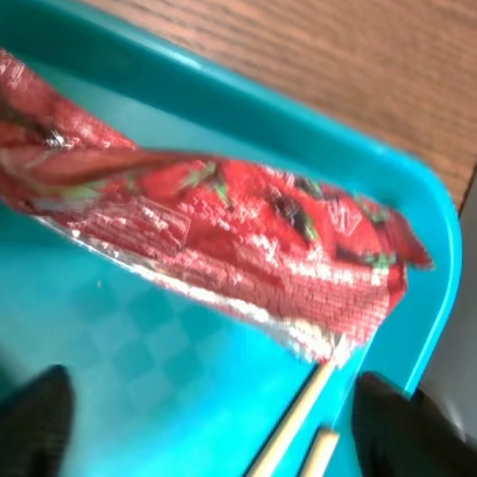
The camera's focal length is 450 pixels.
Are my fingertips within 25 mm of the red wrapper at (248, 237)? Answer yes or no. No.
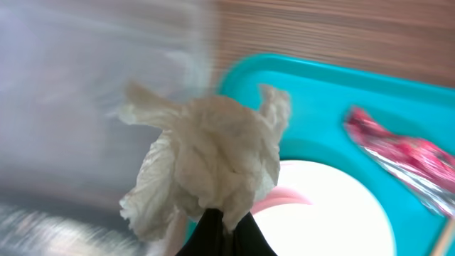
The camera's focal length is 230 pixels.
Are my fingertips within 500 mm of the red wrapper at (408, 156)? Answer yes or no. Yes.
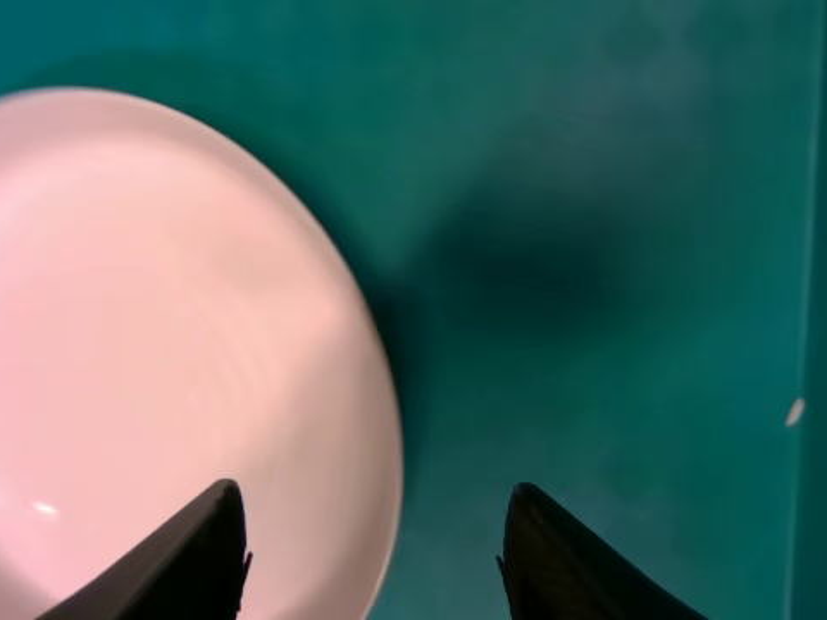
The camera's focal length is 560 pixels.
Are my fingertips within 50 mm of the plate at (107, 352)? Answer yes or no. No.
